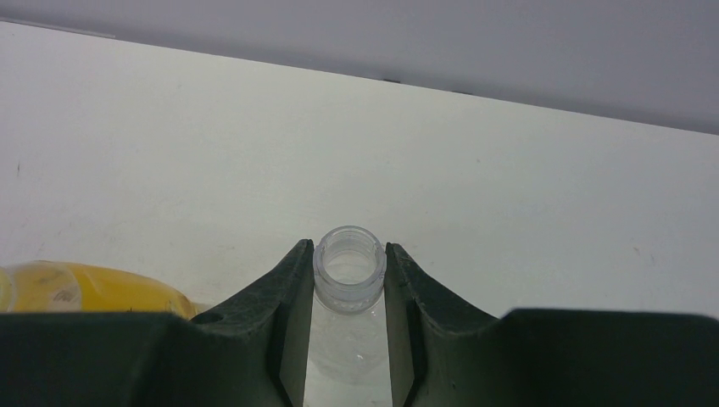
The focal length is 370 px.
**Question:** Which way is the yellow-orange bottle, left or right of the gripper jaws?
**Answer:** left

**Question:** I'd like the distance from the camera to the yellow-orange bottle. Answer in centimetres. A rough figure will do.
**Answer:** 15

